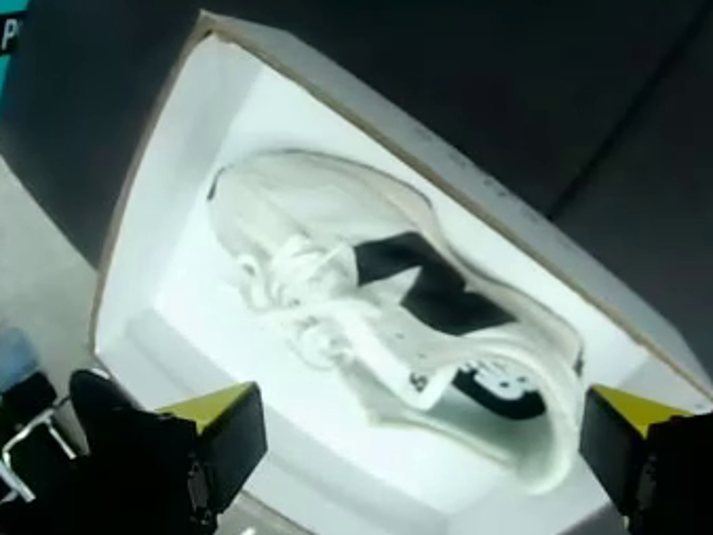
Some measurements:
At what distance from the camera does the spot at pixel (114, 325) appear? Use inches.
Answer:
13.6 in
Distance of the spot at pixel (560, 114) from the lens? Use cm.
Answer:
25.4 cm
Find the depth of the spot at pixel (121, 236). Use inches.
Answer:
11.0 in
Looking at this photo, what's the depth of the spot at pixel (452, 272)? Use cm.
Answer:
26.4 cm
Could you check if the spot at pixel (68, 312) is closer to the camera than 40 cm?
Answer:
no
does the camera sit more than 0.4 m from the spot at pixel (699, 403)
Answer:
no
